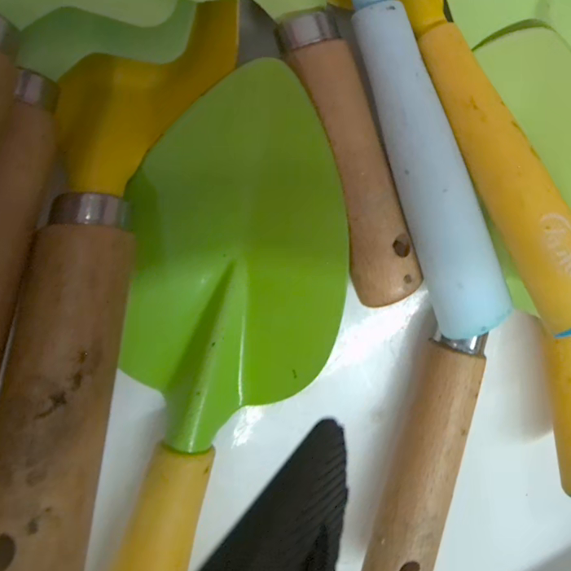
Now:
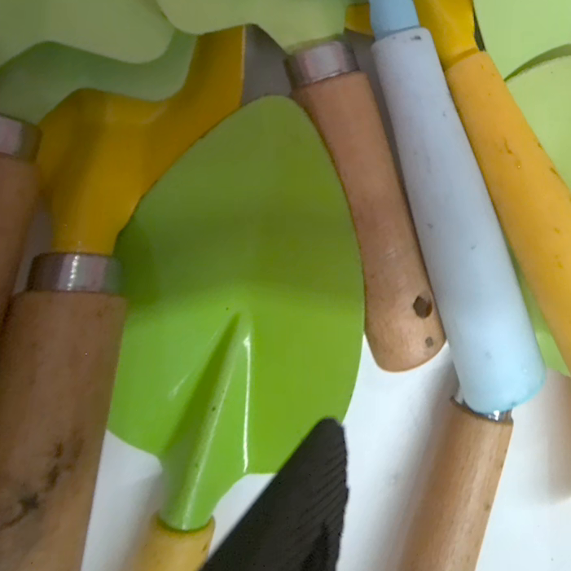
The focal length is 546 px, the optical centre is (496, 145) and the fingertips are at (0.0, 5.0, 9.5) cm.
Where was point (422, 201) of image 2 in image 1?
[398, 150]
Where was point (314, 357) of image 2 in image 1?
[303, 303]
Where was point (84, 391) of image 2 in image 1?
[102, 309]
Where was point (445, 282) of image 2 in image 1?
[419, 222]
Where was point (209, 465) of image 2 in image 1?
[210, 396]
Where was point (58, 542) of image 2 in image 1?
[83, 435]
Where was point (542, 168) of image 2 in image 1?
[504, 122]
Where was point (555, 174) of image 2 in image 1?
[517, 127]
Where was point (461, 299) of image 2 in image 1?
[434, 236]
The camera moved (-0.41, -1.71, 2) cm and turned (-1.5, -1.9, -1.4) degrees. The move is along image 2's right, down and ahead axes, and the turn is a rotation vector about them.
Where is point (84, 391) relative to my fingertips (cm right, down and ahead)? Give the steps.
Same point in image 1: (102, 309)
Lens distortion: small
Corrected for the turn = (102, 309) rotated by (1.5, 1.9, 1.4) degrees = (128, 281)
Parallax in y = 281 − 391 = -110 px
Pixels from centre = 281 − 145 = 136 px
Depth = (focal length × move down − pixels from centre × move ahead) ÷ parallax = (546 × (-1.71) − 136 × 2) ÷ (-110) = (-933.66 − 272) ÷ (-110) = -1205.66 ÷ (-110) = 11.0 cm
Right of the camera ≈ -8.3 cm
Down from the camera ≈ 4.6 cm
Offset = (right, down, depth) − fingertips = (-8.3, 4.6, 11.0) − (0.0, 5.0, 9.5) = (-8.3, -0.4, 1.5) cm
Would the fingertips close on that exact spot? no
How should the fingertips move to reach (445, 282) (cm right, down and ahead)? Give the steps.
Same point in image 1: (419, 222)
Lens distortion: small
Corrected for the turn = (419, 222) rotated by (1.5, 1.9, 1.4) degrees = (436, 206)
Parallax in y = 206 − 282 = -76 px
Pixels from centre = 206 − 145 = 61 px
Depth = (focal length × move down − pixels from centre × move ahead) ÷ parallax = (546 × (-1.71) − 61 × 2) ÷ (-76) = (-933.66 − 122) ÷ (-76) = -1055.66 ÷ (-76) = 13.9 cm
Right of the camera ≈ -1.3 cm
Down from the camera ≈ 3.3 cm
Offset = (right, down, depth) − fingertips = (-1.3, 3.3, 13.9) − (0.0, 5.0, 9.5) = (-1.3, -1.7, 4.4) cm
Would the fingertips close on that exact spot? no
